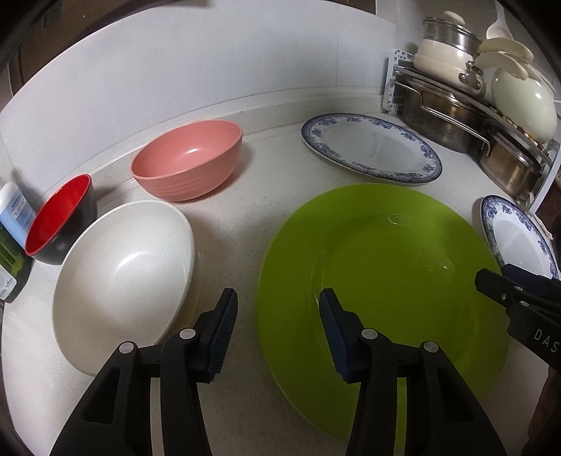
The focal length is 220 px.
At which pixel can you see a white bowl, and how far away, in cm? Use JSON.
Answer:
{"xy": [122, 276], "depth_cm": 15.3}

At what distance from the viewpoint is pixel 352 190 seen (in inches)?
7.01

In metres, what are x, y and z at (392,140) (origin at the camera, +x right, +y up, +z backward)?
(0.185, 0.158, -0.289)

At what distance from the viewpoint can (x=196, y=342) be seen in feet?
0.231

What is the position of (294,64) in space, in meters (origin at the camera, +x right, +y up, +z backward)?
(0.025, 0.272, -0.256)

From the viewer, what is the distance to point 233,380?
0.107m

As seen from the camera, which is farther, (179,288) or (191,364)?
(179,288)

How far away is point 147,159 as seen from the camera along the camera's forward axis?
204mm

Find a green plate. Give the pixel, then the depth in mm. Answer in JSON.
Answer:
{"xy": [385, 259], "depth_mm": 150}

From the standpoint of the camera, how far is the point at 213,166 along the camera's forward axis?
171mm

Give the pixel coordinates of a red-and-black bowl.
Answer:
[59,218]

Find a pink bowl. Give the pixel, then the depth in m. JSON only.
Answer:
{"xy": [189, 158], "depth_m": 0.234}

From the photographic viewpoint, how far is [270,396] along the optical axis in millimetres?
100

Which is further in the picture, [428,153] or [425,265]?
[428,153]

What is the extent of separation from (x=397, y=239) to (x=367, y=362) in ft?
0.410

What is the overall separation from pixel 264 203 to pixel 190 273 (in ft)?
0.384

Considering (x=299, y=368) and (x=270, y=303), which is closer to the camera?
(x=299, y=368)

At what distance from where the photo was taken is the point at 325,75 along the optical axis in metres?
0.289

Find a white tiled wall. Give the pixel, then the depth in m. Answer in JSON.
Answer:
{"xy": [210, 63], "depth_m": 0.206}

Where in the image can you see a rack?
[464, 97]

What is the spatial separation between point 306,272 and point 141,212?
12.7 centimetres

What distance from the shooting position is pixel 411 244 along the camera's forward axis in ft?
0.512

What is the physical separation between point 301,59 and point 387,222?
0.286 m
